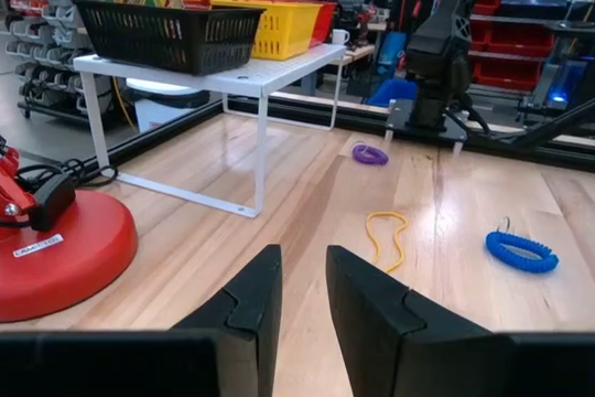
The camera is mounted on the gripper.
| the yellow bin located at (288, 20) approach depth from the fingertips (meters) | 0.319 |
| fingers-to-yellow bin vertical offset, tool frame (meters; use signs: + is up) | 0.107 |
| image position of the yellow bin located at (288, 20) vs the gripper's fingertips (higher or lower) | higher |
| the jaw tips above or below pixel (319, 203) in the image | below |
